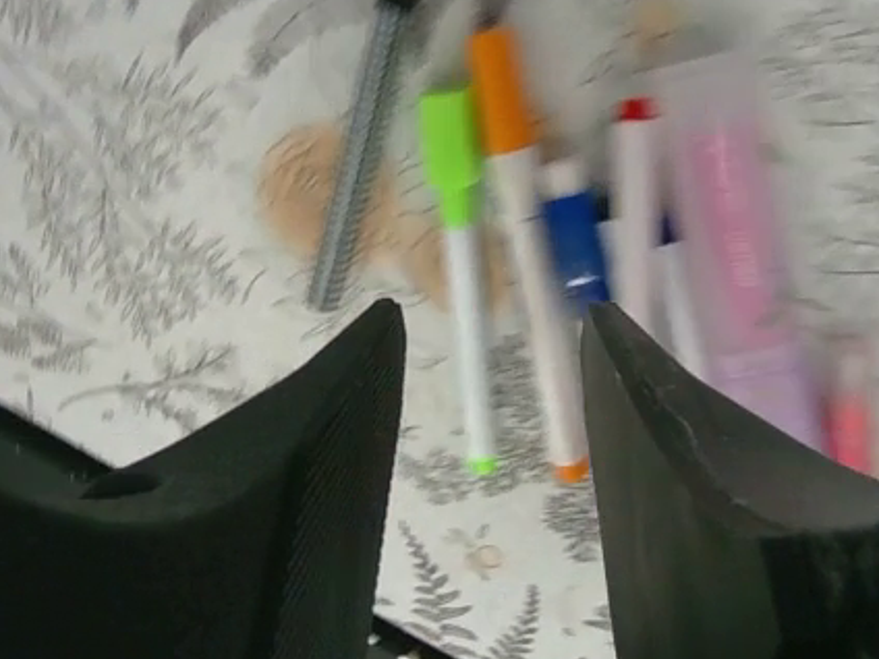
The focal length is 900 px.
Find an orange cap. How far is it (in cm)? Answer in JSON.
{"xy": [504, 119], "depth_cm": 22.3}
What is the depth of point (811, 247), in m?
0.228
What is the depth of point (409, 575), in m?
0.271
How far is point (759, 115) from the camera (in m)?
0.222
